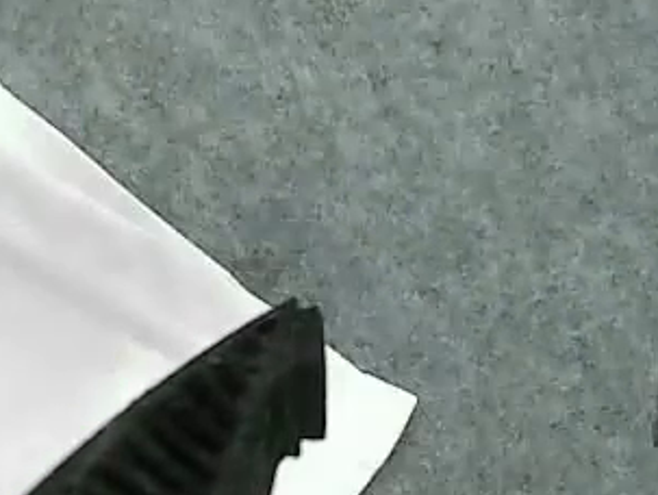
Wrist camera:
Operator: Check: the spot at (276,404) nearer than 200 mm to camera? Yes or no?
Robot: yes
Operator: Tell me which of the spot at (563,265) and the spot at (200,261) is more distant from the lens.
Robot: the spot at (563,265)
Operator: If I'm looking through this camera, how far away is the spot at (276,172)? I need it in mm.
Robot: 246 mm
